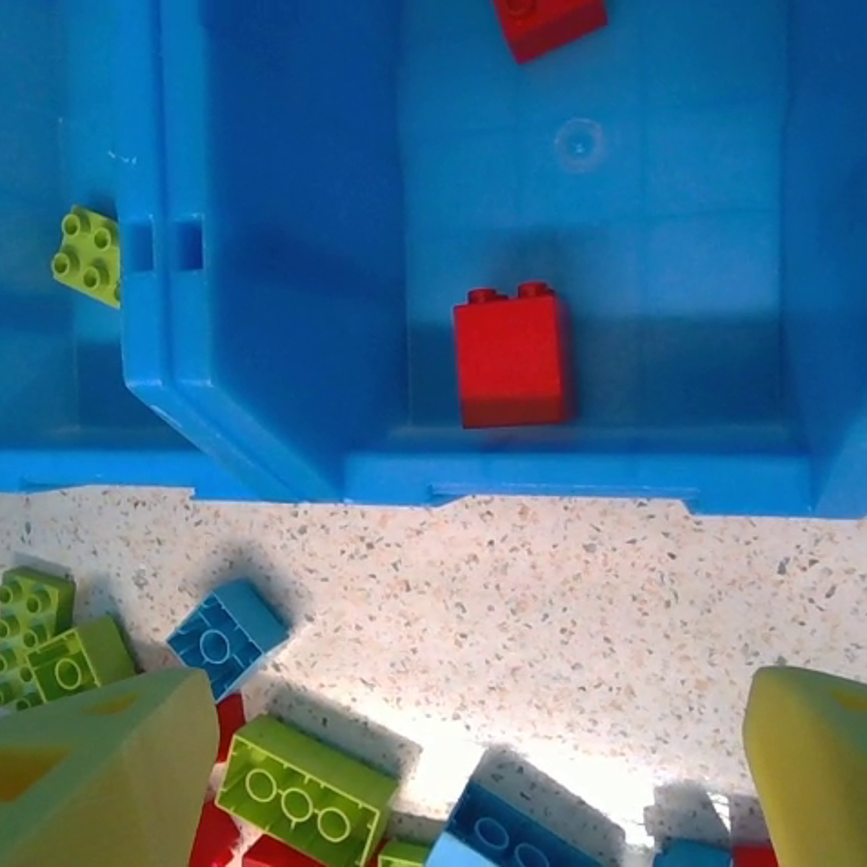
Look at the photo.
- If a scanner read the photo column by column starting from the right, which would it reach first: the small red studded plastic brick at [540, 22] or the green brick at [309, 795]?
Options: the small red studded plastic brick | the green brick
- the small red studded plastic brick
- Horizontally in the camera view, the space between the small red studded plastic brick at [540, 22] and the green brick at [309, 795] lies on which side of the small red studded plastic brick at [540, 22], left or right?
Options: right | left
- left
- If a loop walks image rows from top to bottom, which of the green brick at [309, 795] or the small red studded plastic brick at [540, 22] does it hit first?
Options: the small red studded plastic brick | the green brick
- the small red studded plastic brick
